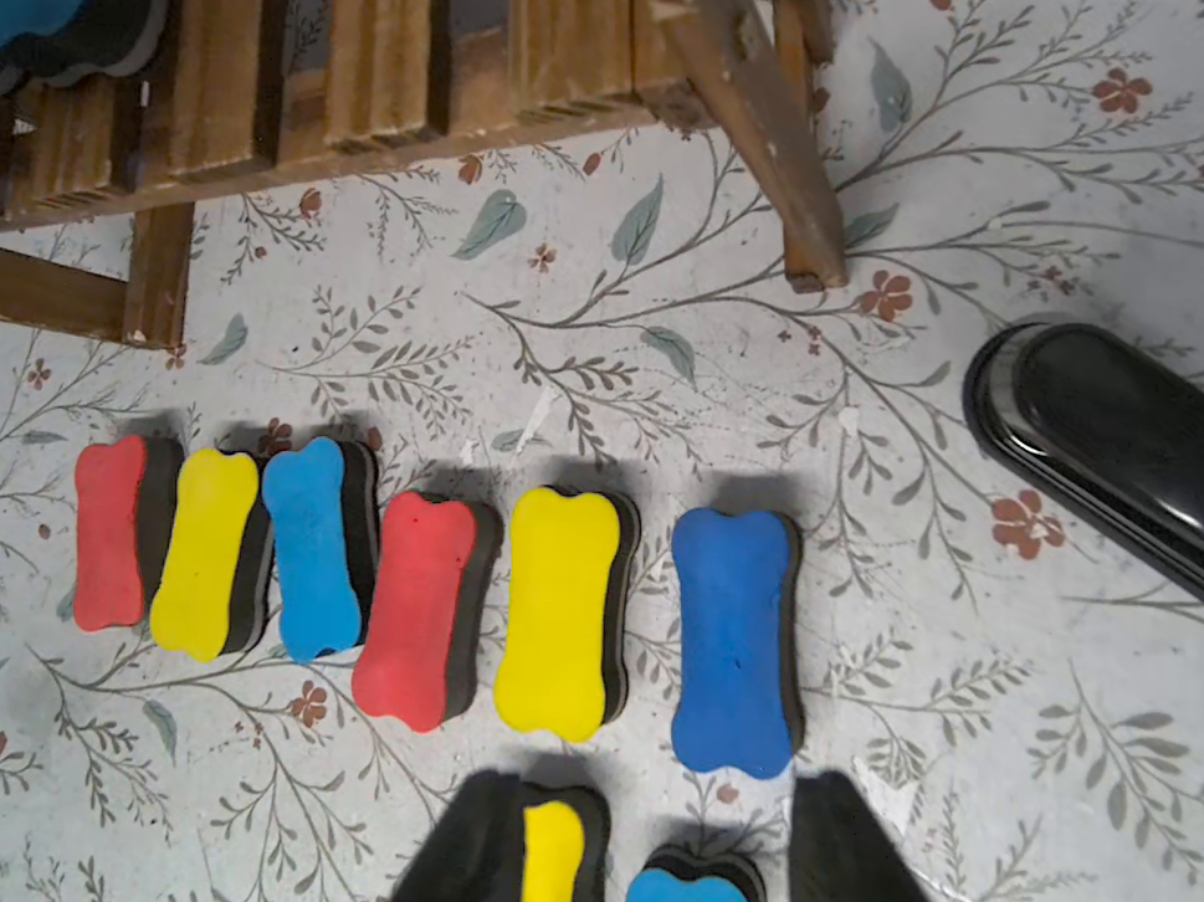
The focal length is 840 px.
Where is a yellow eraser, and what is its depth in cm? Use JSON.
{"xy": [564, 676], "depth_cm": 26.2}
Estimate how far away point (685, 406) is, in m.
0.285
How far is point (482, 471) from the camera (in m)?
0.306
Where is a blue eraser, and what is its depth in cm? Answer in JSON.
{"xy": [738, 557], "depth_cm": 24.9}
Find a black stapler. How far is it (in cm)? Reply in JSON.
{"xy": [1102, 428], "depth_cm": 18.8}
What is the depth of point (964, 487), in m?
0.252
